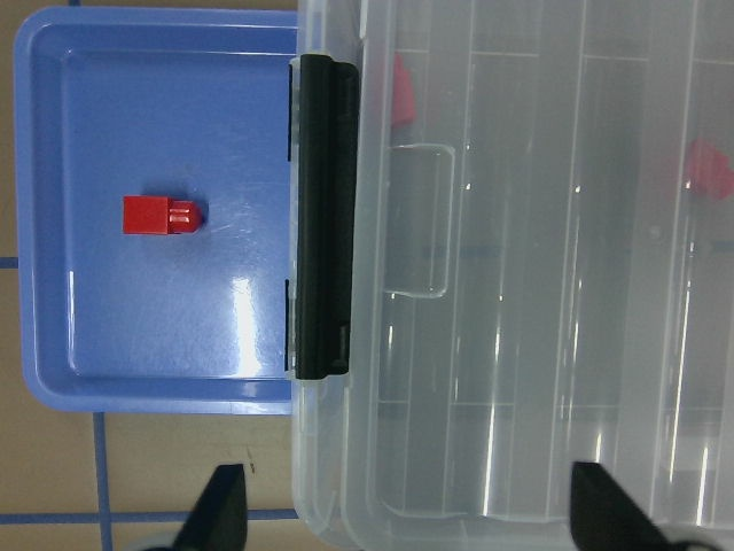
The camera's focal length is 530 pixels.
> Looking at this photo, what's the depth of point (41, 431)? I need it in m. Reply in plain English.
The camera's distance to point (41, 431) comes out to 0.474 m.
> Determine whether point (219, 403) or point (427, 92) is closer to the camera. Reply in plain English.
From the camera's viewpoint, the closer of point (219, 403) and point (427, 92) is point (427, 92).
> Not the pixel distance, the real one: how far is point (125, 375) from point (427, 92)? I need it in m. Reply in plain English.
Taking depth into account, point (125, 375) and point (427, 92) are 0.364 m apart.
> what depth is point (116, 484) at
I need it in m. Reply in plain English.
From where the picture was taken, point (116, 484) is about 0.479 m away.
